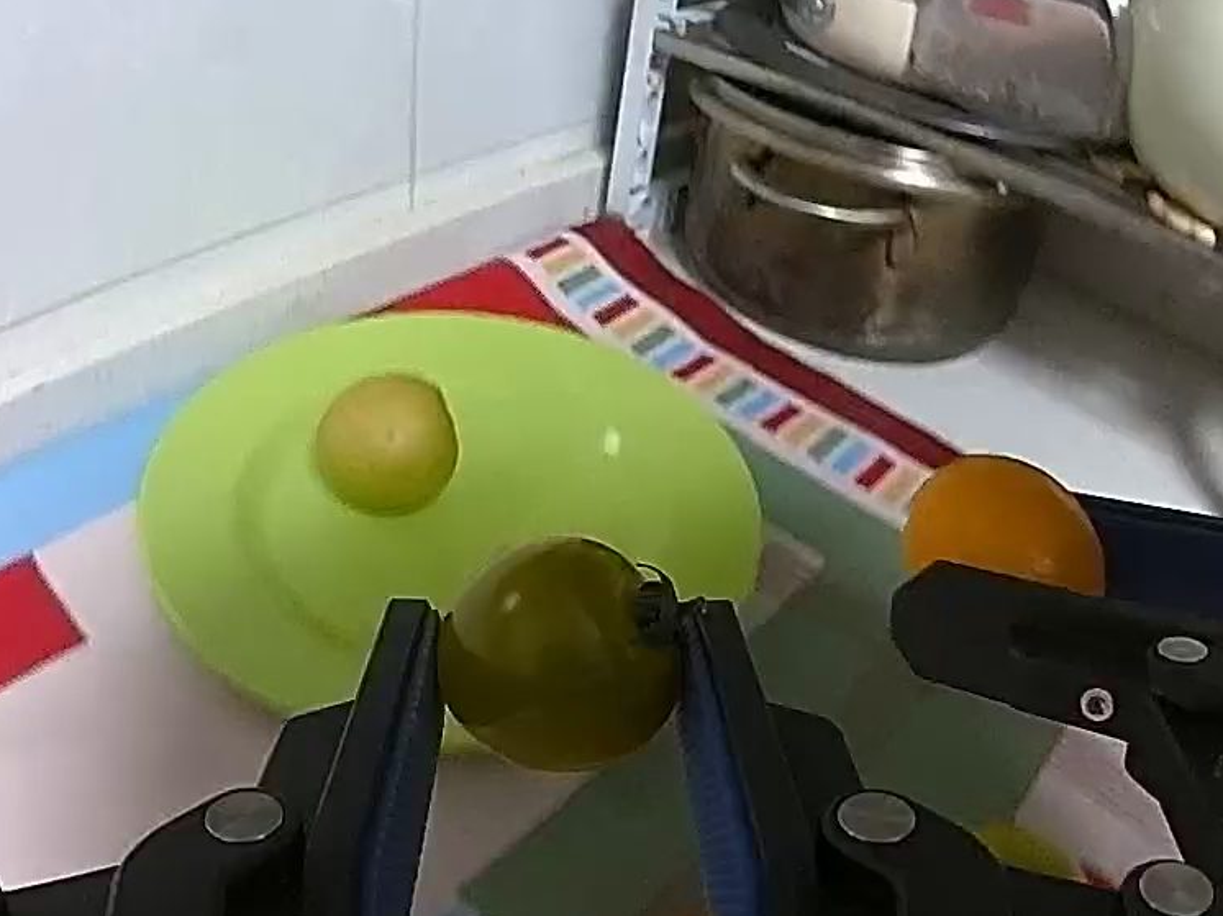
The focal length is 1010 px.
### From the camera's angle, does the dark green fruit @ (563, 654) head right if it's pushed away from the orange @ (1005, 526)?
no

### If I nudge the dark green fruit @ (563, 654) away from the orange @ (1005, 526), which way does it travel in the photo, left or right?
left

### If a depth image from this camera shows near things brighter, would the dark green fruit @ (563, 654) appear brighter than the orange @ (1005, 526)?
yes

